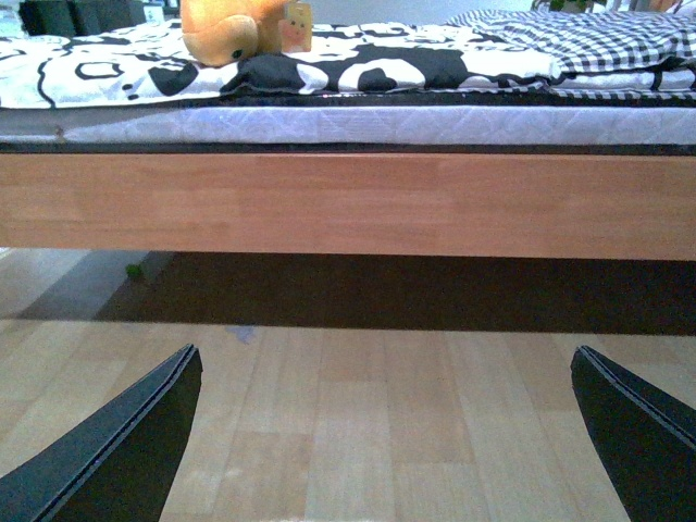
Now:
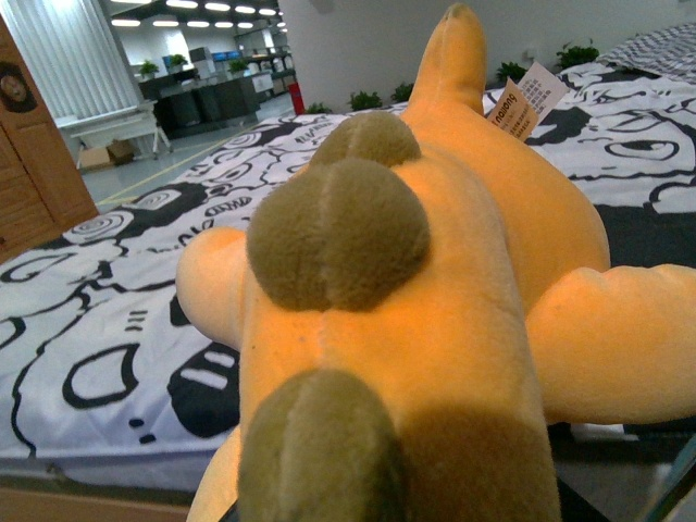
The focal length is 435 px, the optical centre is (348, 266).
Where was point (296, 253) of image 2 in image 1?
moved
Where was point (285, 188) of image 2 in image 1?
moved
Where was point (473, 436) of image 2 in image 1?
on the gripper
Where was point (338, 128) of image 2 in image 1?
moved
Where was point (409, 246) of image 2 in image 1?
moved
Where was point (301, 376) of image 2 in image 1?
moved
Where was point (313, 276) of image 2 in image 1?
moved
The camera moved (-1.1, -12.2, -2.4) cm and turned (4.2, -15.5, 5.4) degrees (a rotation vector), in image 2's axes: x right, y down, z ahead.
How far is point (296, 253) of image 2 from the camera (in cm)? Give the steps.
Same point in image 1: it moved, so can't triangulate
Depth by eye ≈ 5.8 cm
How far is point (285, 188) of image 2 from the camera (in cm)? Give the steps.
Same point in image 1: it moved, so can't triangulate
Depth by eye ≈ 6.4 cm
